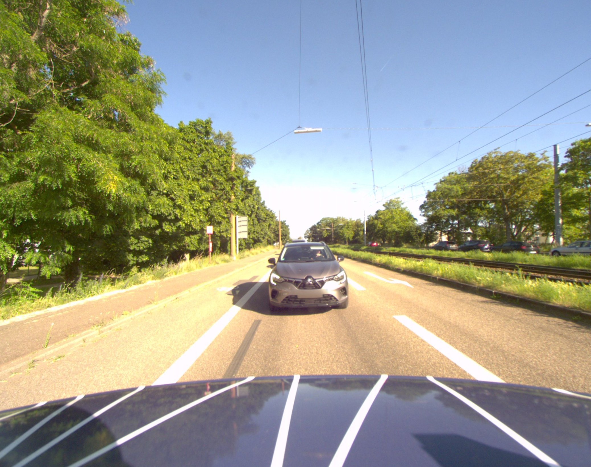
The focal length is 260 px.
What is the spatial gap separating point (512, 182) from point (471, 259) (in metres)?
18.7

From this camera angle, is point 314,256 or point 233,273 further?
point 233,273

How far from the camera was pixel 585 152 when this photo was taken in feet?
81.7

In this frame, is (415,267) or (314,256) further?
(415,267)

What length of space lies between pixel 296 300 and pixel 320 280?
625 millimetres

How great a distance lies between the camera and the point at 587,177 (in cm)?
2228

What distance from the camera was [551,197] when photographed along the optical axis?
2984cm

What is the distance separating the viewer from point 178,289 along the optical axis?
9.81 metres

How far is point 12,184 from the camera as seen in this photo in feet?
21.2

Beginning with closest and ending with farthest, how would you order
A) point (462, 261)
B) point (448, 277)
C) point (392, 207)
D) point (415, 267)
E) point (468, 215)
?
point (448, 277) < point (415, 267) < point (462, 261) < point (468, 215) < point (392, 207)

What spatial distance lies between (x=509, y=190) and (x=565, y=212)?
694 centimetres

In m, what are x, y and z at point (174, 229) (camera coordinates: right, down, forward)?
(-5.62, -0.17, 12.12)

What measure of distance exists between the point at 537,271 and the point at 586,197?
20236 mm

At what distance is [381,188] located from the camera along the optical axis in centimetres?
2570

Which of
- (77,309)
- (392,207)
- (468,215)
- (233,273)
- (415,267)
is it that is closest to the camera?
(77,309)

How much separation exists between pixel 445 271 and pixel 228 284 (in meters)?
8.90

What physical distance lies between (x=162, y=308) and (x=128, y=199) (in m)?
3.11

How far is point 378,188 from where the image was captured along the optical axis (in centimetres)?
2728

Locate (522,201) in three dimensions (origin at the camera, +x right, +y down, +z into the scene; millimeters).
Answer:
(28958, -3996, 32903)

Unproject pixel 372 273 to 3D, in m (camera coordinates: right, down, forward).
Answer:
(3.90, 2.06, 12.98)

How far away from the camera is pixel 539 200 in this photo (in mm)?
37307

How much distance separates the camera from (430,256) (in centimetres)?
2481
